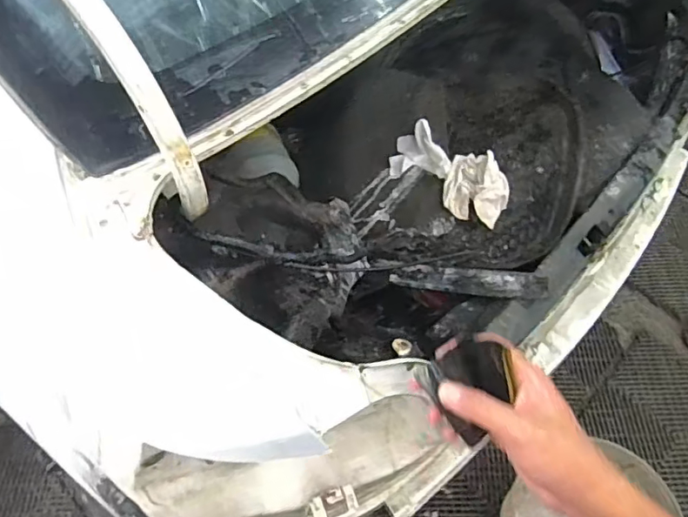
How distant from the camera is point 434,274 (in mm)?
954

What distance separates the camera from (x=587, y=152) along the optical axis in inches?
39.17

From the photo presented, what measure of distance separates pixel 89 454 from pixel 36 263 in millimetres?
215

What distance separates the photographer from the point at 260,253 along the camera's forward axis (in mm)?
572

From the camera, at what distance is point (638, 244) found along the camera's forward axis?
1.092 meters

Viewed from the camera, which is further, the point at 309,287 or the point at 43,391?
the point at 309,287

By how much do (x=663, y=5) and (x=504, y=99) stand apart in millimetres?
407

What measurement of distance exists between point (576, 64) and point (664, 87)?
0.298 metres

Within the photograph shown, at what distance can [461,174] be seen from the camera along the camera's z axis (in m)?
1.049

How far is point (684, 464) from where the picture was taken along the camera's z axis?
1.314 meters

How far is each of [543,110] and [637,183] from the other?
0.753 ft

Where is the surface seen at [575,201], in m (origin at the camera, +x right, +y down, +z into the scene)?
(0.421, -0.107, 0.990)

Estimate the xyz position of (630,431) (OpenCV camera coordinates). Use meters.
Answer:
(0.697, 0.414, 1.362)

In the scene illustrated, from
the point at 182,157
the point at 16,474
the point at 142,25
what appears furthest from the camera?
the point at 16,474

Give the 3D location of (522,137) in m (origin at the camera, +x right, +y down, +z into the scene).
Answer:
(0.345, -0.236, 1.048)

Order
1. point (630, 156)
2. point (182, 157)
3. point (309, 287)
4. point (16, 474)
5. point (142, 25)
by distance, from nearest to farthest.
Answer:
point (182, 157) < point (142, 25) < point (309, 287) < point (630, 156) < point (16, 474)

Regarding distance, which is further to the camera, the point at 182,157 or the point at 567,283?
the point at 567,283

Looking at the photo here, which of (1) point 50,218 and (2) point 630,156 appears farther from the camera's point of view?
(2) point 630,156

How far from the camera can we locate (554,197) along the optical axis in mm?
999

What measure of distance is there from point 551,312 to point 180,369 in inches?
22.88

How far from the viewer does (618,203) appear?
92.2 centimetres

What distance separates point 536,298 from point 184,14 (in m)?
0.623

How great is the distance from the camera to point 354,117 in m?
1.121
